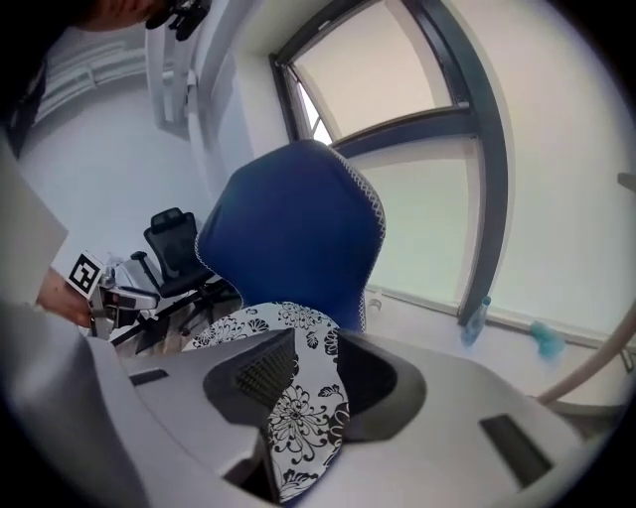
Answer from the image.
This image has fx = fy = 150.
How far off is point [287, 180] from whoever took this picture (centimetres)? 26.9
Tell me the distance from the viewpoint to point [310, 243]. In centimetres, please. 26.4
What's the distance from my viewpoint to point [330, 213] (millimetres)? 233
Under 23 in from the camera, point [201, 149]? No.
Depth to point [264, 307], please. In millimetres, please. 347
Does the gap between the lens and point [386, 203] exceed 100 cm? No.
